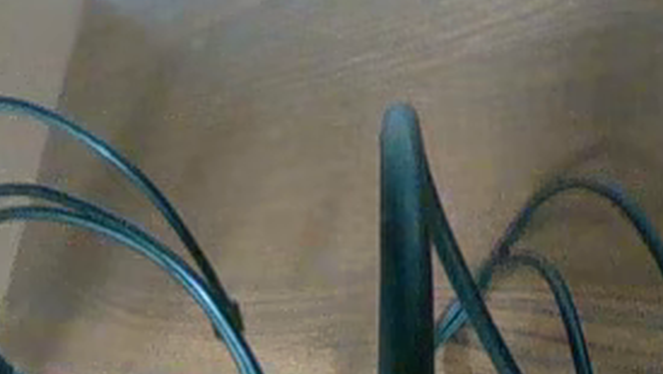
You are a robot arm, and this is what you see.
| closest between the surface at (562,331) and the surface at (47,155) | the surface at (562,331) |
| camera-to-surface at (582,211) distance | 346 mm |
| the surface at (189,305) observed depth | 610 mm |
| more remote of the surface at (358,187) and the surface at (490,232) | the surface at (358,187) |
